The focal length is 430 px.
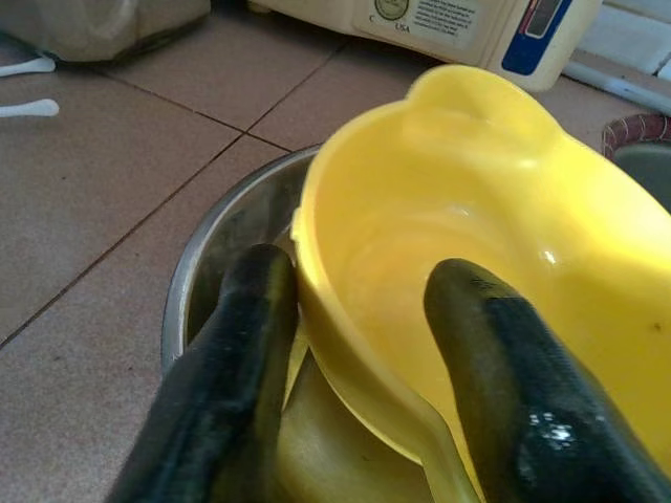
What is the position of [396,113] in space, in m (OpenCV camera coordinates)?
(0.020, -0.044, 0.136)

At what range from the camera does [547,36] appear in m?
0.221

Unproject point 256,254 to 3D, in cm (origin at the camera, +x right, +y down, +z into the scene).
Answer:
(-1.7, 0.1, 9.2)

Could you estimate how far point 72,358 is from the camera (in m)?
0.130

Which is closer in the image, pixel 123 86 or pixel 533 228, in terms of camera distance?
pixel 533 228

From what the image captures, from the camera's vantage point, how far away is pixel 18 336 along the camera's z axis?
132mm

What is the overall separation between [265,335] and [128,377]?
8.4cm

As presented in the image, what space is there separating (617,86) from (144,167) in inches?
12.64

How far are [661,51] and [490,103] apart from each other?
0.294m

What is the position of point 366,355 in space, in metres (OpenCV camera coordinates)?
(0.006, 0.020, 0.080)

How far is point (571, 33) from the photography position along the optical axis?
0.222 meters

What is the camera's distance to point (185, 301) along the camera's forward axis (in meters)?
0.122

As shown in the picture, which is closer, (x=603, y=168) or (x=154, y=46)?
(x=603, y=168)

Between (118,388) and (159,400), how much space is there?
0.258ft

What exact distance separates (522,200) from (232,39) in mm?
212

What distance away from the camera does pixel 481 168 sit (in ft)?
0.515

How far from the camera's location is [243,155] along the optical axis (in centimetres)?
20.3

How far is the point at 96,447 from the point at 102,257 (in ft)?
0.227

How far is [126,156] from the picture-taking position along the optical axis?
0.191m

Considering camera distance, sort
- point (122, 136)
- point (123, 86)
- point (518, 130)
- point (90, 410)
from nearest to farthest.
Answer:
point (90, 410), point (518, 130), point (122, 136), point (123, 86)

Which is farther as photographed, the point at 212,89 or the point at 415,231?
the point at 212,89

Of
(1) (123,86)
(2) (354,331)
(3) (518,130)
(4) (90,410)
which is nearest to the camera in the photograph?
(2) (354,331)

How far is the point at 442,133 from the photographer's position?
15.1cm
